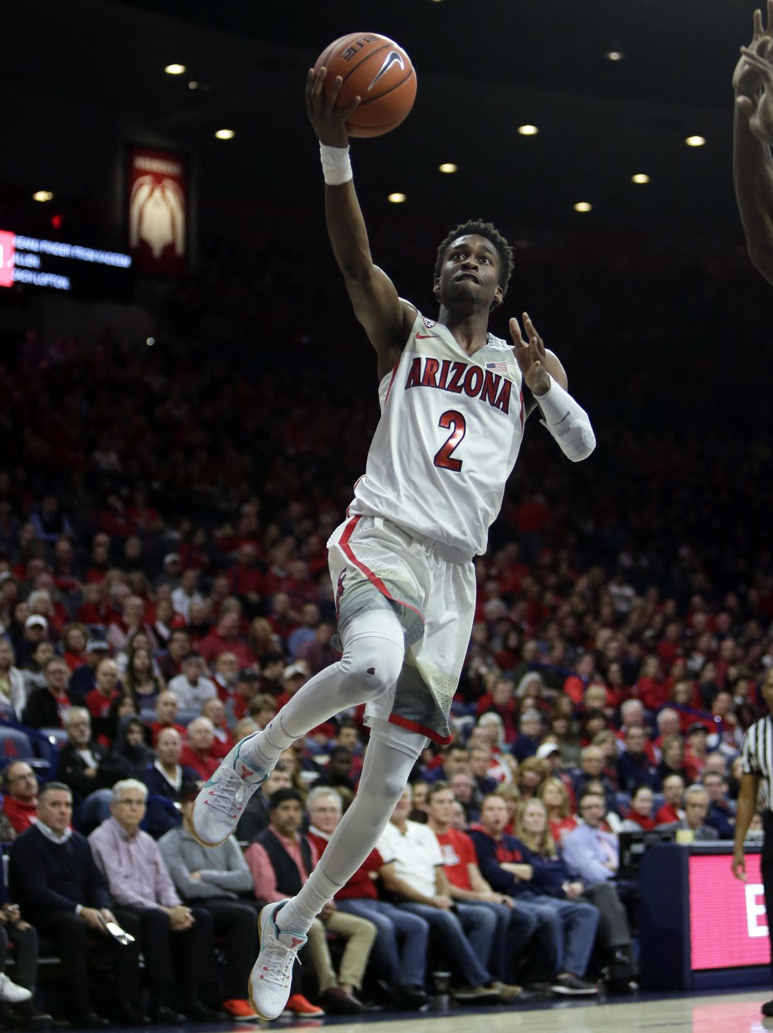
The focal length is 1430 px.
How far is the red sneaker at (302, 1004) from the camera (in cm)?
810.9
